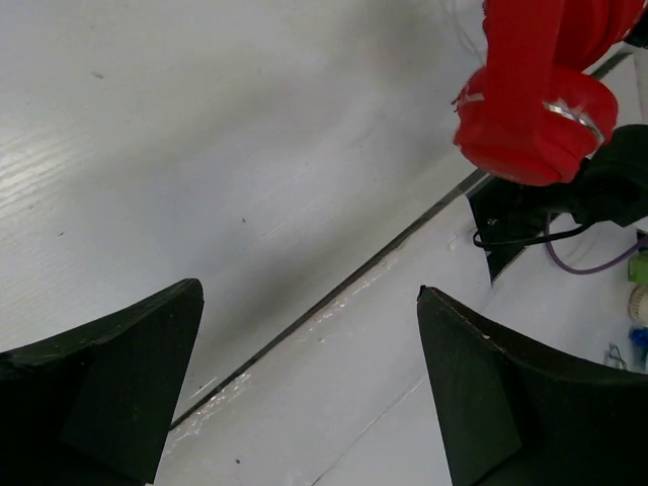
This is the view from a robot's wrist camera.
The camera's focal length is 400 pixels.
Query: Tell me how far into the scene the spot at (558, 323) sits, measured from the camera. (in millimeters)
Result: The camera is 577 millimeters from the spot at (558, 323).
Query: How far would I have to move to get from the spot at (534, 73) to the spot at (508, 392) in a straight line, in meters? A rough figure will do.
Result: Just about 0.14 meters.
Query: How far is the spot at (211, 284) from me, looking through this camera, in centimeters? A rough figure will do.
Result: Around 30 centimeters.
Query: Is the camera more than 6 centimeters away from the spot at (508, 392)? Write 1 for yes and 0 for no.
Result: 1
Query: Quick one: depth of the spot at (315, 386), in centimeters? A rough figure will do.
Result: Roughly 36 centimeters.
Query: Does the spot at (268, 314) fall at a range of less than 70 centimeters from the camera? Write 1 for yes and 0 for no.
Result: 1
